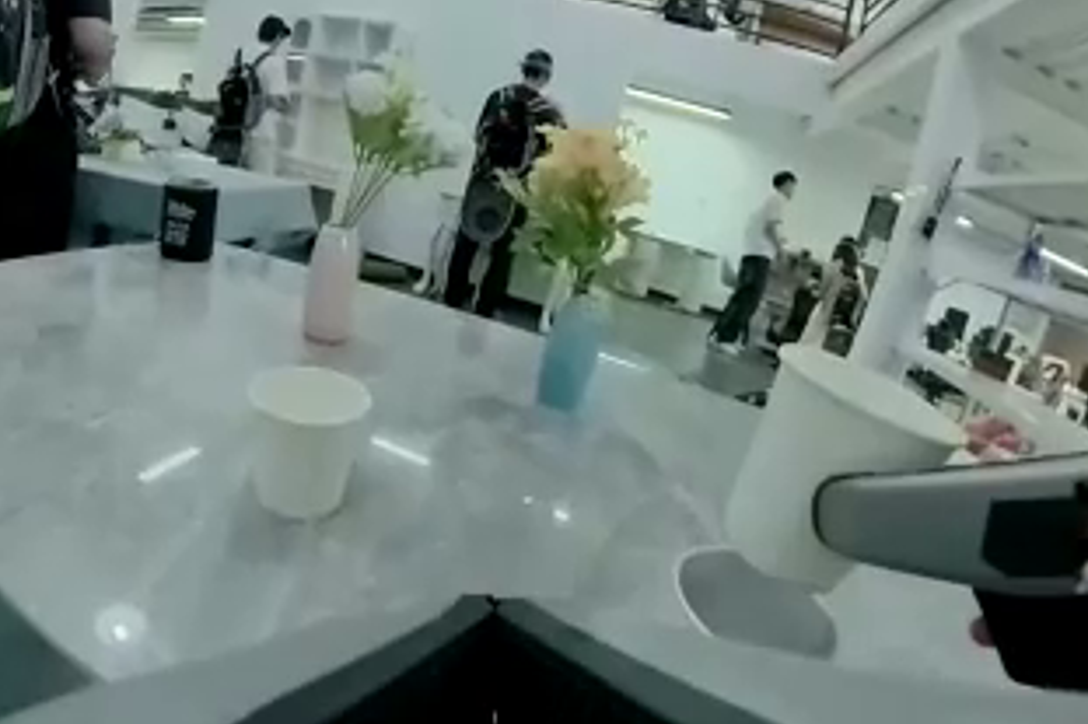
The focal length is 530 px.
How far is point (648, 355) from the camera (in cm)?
371.0
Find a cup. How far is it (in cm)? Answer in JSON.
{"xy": [313, 410], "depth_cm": 28.8}
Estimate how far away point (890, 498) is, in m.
0.126
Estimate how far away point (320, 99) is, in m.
3.768
